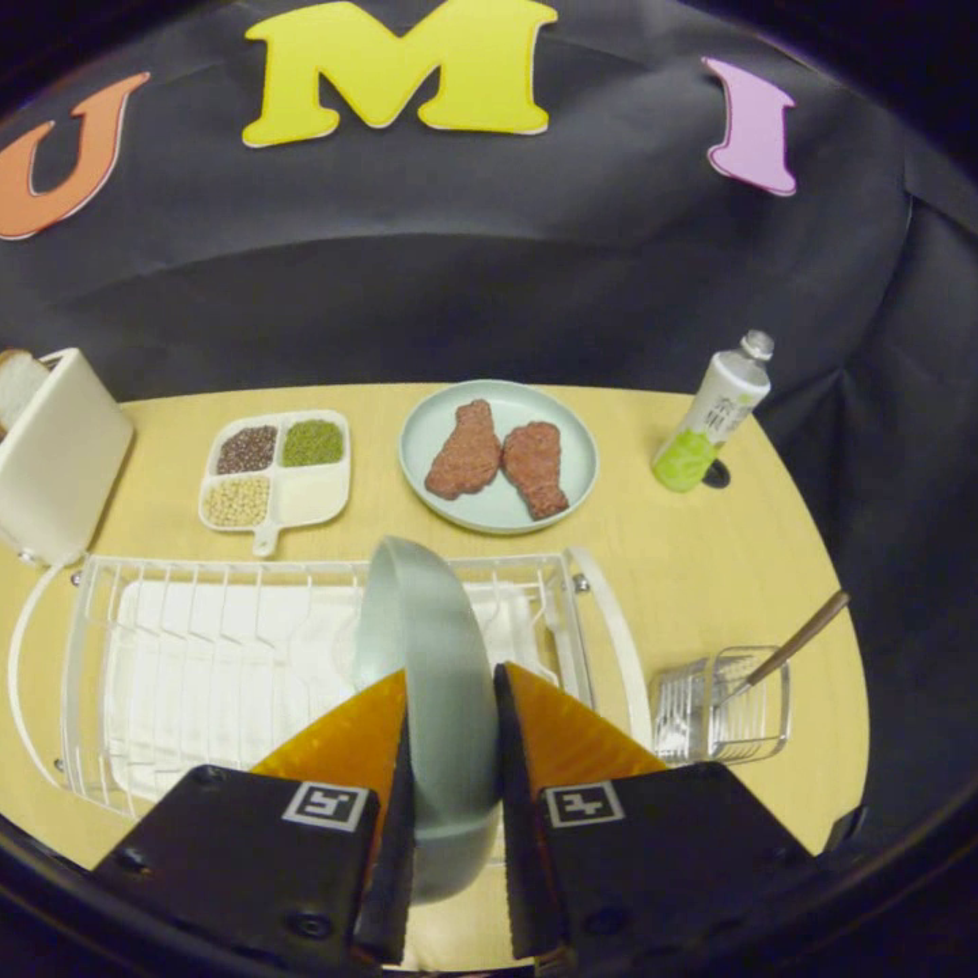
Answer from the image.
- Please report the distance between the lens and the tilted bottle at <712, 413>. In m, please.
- 0.359 metres.
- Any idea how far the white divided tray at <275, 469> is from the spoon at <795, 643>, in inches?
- 19.7 inches.
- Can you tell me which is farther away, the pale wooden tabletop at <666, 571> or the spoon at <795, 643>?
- The pale wooden tabletop.
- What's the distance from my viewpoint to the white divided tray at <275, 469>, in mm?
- 431 millimetres.
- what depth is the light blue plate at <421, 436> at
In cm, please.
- 48.0 centimetres.
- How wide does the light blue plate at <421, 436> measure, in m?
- 0.215 metres.
